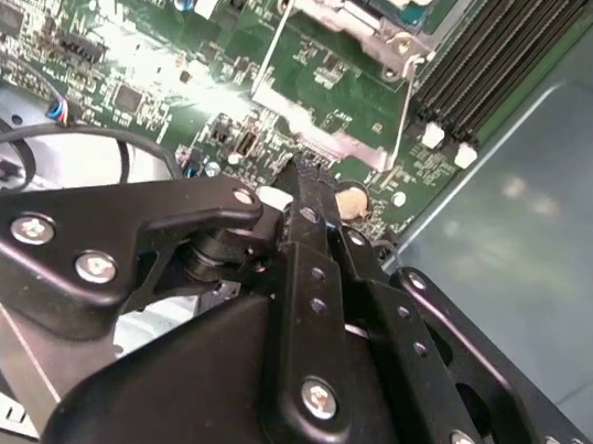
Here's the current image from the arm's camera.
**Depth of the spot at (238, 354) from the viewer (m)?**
Roughly 0.071 metres from the viewpoint.

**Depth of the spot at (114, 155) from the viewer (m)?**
Roughly 0.233 metres from the viewpoint.

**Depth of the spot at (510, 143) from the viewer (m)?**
Roughly 0.211 metres from the viewpoint.

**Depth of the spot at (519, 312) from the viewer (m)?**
Roughly 0.166 metres from the viewpoint.

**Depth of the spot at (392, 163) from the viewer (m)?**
Roughly 0.228 metres from the viewpoint.

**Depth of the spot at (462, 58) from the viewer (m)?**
Roughly 0.198 metres from the viewpoint.

